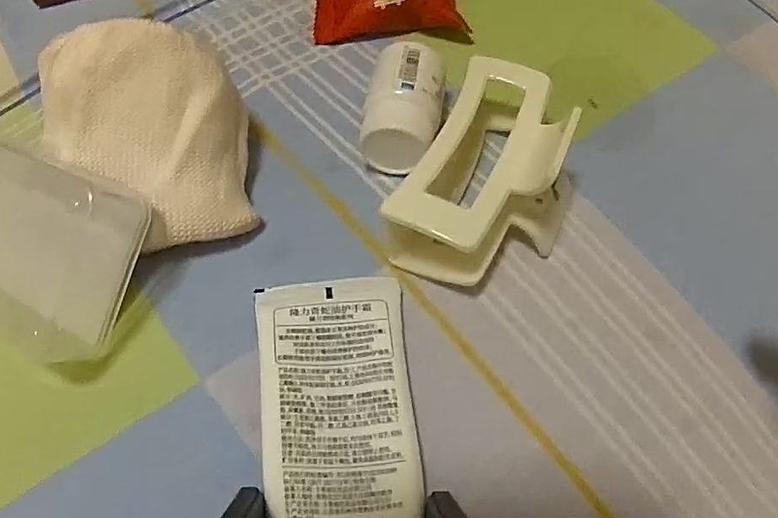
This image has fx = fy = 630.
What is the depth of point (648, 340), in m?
0.190
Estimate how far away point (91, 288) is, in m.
0.187
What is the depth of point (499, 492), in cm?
17.1
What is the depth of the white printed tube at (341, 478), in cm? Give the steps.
Physical span ≈ 4.1 cm
Edges: (262, 484), (423, 473)
Span in the image = √((423 − 262)² + (484 − 473)²) = 161 px
Distance from the camera = focal length × physical span / span in the image = 630 × 4.1 / 161 = 16.0 cm
